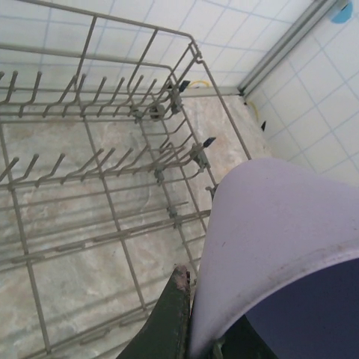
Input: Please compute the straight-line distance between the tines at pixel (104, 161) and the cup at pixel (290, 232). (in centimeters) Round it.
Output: 36 cm
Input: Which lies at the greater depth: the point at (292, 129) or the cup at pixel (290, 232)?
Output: The point at (292, 129)
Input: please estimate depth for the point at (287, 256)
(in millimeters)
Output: 61 mm
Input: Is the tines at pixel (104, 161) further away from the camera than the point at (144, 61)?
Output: No
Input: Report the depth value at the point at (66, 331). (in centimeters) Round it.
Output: 34 cm
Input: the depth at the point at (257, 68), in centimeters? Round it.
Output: 74 cm
